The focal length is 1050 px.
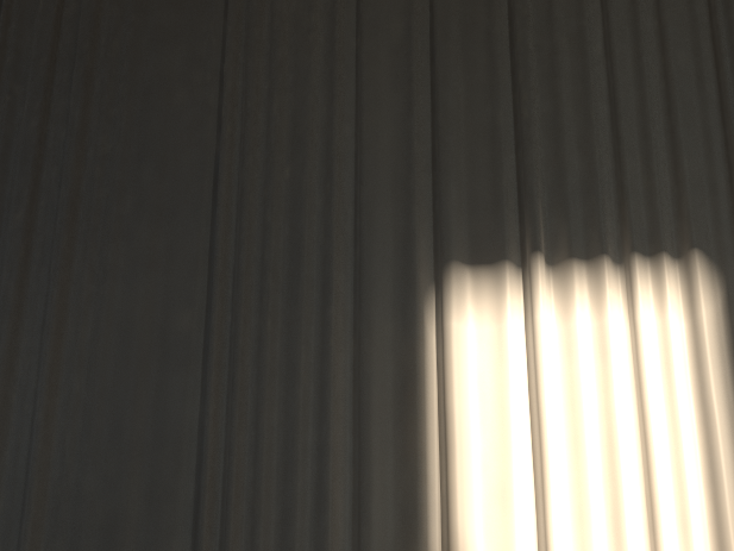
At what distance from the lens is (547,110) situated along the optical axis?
7508mm

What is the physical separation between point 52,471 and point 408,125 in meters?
3.38

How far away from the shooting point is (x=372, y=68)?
780cm

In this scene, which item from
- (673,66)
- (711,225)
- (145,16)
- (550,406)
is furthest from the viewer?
(145,16)

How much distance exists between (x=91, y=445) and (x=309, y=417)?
4.76 feet

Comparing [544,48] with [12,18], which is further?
[12,18]

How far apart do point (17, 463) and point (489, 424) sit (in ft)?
10.2

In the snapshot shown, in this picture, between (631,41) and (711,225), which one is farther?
(631,41)

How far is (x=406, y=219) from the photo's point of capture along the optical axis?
7232 mm

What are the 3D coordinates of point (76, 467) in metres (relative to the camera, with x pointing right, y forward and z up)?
(-1.89, 6.77, -1.25)

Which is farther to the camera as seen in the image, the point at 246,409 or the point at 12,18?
the point at 12,18

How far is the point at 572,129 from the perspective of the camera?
7.39 m

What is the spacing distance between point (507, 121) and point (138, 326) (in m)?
2.91

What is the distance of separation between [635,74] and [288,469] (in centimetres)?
366

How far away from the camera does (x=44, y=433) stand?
684cm

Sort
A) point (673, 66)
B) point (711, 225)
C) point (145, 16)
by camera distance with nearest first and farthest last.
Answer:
point (711, 225) < point (673, 66) < point (145, 16)

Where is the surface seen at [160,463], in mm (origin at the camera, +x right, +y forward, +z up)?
(-1335, 6675, -1208)

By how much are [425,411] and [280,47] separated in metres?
3.03

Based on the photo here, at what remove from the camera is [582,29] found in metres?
7.69

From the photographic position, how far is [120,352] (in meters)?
7.06

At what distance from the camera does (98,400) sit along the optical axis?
273 inches

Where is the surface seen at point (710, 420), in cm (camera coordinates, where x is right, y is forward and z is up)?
(211, 630, -88)

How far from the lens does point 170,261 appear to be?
7333 mm
